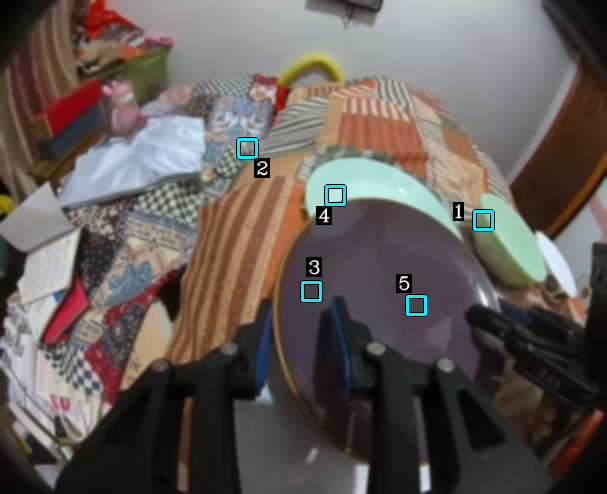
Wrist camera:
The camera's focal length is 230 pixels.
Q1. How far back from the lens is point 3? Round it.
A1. Approximately 12 cm.

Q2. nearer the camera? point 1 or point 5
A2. Point 5.

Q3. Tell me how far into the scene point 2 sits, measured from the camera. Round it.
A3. Approximately 58 cm.

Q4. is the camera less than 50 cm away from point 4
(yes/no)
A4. Yes.

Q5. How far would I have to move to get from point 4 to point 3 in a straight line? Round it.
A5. Approximately 14 cm.

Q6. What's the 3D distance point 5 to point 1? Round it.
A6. Approximately 16 cm.

